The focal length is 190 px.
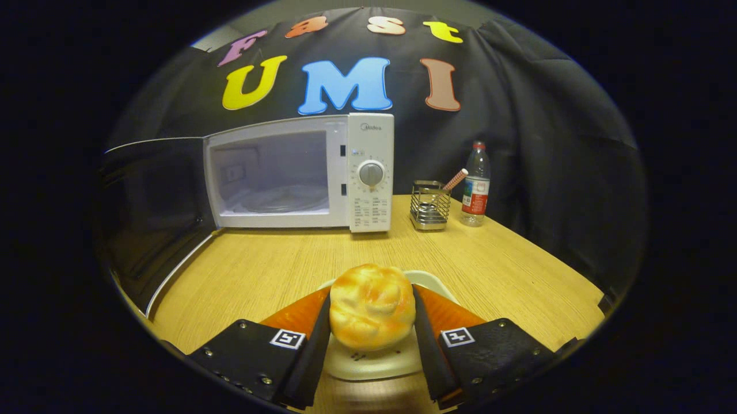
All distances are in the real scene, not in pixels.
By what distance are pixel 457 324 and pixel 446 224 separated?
31.7 centimetres

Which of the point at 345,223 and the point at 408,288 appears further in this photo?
the point at 345,223

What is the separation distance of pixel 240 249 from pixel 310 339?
30.2 cm

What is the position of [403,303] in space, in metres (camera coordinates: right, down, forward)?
(0.019, 0.065, 0.106)

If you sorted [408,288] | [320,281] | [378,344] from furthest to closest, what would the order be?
[320,281] → [408,288] → [378,344]

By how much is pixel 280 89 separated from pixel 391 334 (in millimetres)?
812

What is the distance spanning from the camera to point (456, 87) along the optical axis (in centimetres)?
49.9

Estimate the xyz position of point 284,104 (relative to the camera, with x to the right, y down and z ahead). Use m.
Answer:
(-0.317, -0.454, 0.512)

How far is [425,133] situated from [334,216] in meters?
0.46

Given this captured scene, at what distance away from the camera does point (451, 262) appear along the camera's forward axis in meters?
0.26

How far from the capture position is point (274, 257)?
267mm

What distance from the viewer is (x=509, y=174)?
53.9 centimetres

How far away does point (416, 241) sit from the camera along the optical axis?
0.33 metres

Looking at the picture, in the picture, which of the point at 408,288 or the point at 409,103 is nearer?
the point at 408,288

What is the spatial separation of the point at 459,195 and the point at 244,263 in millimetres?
671

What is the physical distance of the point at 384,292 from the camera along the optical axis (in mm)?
107

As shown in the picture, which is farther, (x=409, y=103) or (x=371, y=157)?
(x=409, y=103)

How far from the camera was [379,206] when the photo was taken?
320 millimetres

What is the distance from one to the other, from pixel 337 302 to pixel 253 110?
0.78m

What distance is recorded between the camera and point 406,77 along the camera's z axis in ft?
1.63

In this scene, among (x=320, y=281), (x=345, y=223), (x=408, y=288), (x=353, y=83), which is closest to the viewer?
(x=408, y=288)

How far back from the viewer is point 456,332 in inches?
2.51

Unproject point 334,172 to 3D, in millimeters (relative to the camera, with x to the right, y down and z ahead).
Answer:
(-66, -84, 315)
